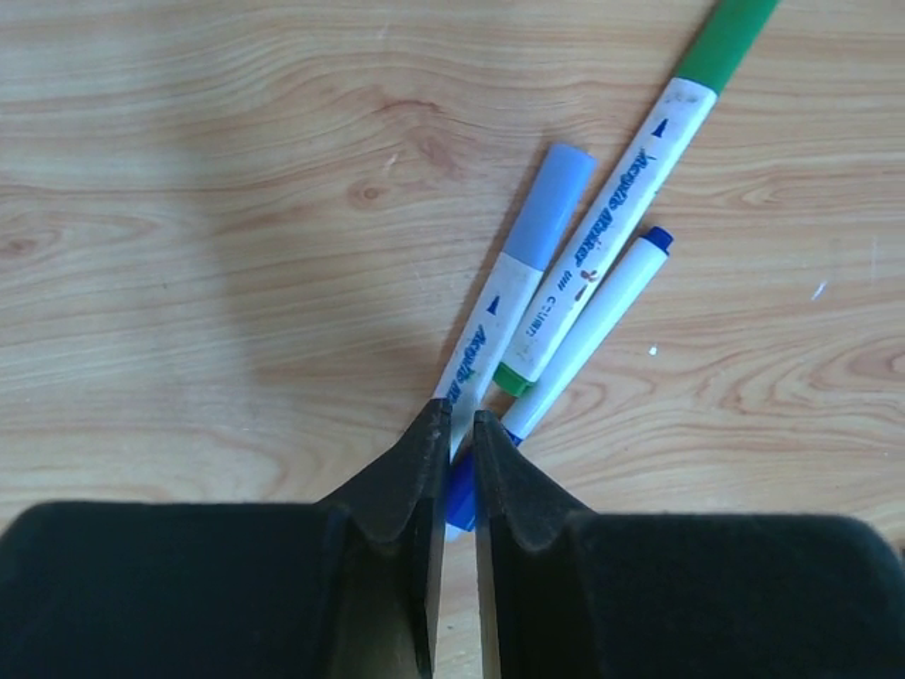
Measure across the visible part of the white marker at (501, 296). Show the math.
Actual size ≈ 1.2 cm
Edge pixels: (484, 288), (525, 307)
Size in the image = √((525 − 484)² + (307 − 288)²) = 45 px
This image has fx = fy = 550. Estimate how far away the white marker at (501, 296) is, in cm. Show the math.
Distance from the camera = focal length × actual size / size in the image = 550 × 1.2 / 45 = 14.7 cm
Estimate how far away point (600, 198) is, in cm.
14.6
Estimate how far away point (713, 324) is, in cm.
17.9
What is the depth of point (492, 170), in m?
0.14
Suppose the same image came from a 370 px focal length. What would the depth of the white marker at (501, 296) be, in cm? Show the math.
Distance from the camera = focal length × actual size / size in the image = 370 × 1.2 / 45 = 9.9 cm
